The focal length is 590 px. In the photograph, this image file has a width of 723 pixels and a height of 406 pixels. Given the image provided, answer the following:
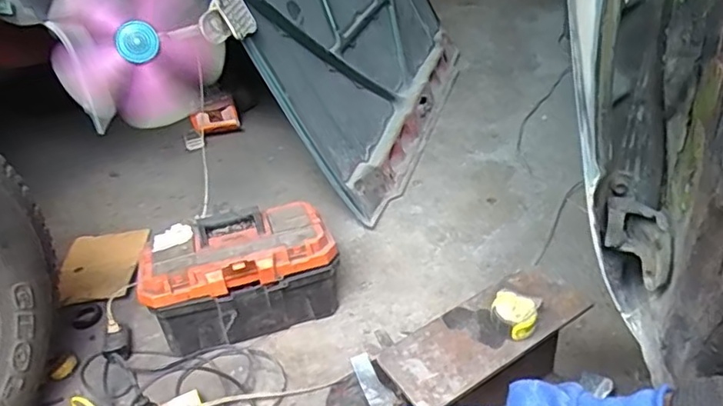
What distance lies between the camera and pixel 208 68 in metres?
1.250

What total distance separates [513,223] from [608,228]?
979 millimetres

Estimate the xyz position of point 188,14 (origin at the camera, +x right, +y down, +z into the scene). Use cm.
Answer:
(-38.8, -42.2, 133.4)

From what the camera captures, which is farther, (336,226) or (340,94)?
(340,94)

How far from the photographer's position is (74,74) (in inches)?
46.10

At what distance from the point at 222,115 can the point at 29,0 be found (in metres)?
0.892

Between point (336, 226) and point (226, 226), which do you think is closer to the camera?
point (226, 226)

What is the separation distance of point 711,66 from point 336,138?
123.9cm

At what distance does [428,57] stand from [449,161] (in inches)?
25.00

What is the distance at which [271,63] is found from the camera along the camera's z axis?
4.717 feet

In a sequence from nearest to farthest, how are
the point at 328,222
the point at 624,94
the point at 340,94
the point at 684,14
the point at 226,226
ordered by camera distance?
the point at 684,14 < the point at 624,94 < the point at 226,226 < the point at 328,222 < the point at 340,94

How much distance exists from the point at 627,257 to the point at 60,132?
189.4 centimetres

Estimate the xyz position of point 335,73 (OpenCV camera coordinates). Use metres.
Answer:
(-0.076, -0.381, 1.744)

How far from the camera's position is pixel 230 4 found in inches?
51.58

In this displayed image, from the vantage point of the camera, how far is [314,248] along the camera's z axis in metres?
1.214

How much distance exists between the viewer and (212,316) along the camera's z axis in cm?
120.6

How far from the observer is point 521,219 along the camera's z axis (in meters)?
1.563

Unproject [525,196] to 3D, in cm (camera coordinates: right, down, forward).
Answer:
(45.3, -1.8, 163.9)

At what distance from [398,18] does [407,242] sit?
1.072 m

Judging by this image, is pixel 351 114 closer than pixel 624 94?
No

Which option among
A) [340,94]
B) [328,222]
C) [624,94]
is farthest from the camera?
[340,94]

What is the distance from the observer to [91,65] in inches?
46.07

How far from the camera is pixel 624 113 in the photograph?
0.551 meters
